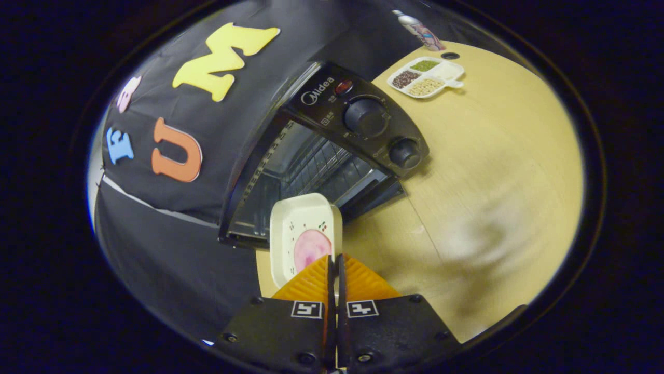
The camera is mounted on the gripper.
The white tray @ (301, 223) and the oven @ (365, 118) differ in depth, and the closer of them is the oven.
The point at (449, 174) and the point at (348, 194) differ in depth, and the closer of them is the point at (449, 174).
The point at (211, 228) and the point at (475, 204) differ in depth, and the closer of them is the point at (475, 204).
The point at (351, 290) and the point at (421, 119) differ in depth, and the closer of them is the point at (351, 290).
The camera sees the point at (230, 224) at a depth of 0.225m.
